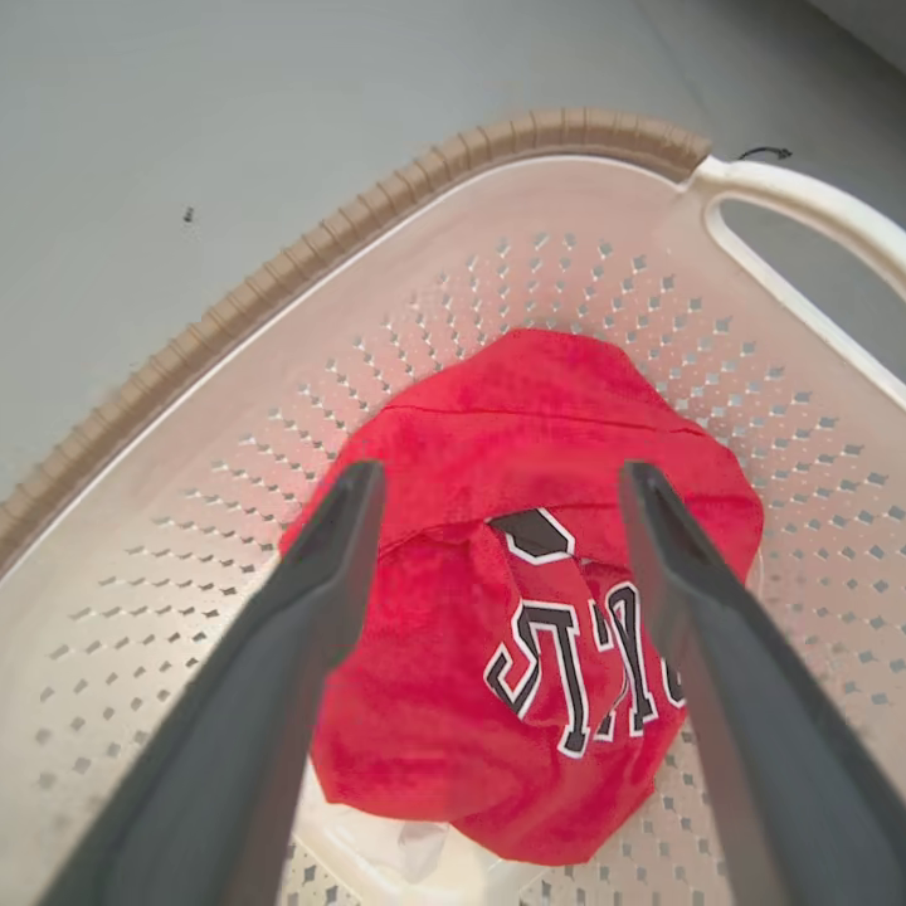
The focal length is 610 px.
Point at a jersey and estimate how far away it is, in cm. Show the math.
Pixel: (525, 429)
Opposite edges: (398, 820), (609, 343)
Apparent span = √((609 - 398)² + (820 - 343)²) = 522 px
Real span ≈ 20.5 cm
Depth = focal length · real span / apparent span = 610 · 20.5 / 522 = 24.0 cm
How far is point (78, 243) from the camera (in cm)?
33.0
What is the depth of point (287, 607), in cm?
7.6
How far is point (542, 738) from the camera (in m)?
0.22
